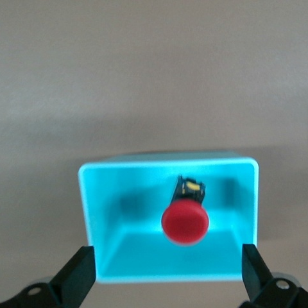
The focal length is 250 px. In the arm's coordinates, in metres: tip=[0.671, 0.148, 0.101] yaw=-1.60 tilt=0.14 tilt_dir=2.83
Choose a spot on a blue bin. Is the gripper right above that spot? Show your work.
Blue bin: pixel (92, 212)
Where the gripper would land: (174, 223)
Offset right in the picture ≈ -0.074 m
Offset up in the picture ≈ 0.003 m
Picture right, in the arm's axes = (cos(yaw), sin(yaw)) = (cos(-1.60), sin(-1.60)) = (-0.029, -1.000)
Picture up, in the arm's axes = (-sin(yaw), cos(yaw)) = (1.000, -0.029)
Move = offset right * picture right + offset up * picture up = -0.074 * (-0.029, -1.000) + 0.003 * (1.000, -0.029) = (0.005, 0.074) m
Goal = tip + move = (0.671, 0.148) + (0.005, 0.074) = (0.676, 0.222) m
Length of the move = sqrt(0.005^2 + 0.074^2) = 0.074 m
Lined up (within 0.02 m)? 0.074 >= 0.02, so no
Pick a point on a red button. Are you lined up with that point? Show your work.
Red button: pixel (184, 223)
Where the gripper would land: (174, 223)
Offset right in the picture ≈ 0.008 m
Offset up in the picture ≈ -0.001 m
Picture right, in the arm's axes = (cos(yaw), sin(yaw)) = (cos(-1.60), sin(-1.60)) = (-0.029, -1.000)
Picture up, in the arm's axes = (-sin(yaw), cos(yaw)) = (1.000, -0.029)
Move = offset right * picture right + offset up * picture up = 0.008 * (-0.029, -1.000) + (-0.001) * (1.000, -0.029) = (-0.001, -0.008) m
Goal = tip + move = (0.671, 0.148) + (-0.001, -0.008) = (0.670, 0.140) m
Length of the move = sqrt((-0.001)^2 + (-0.008)^2) = 0.008 m
Lined up (within 0.02 m)? 0.008 < 0.02, so yes
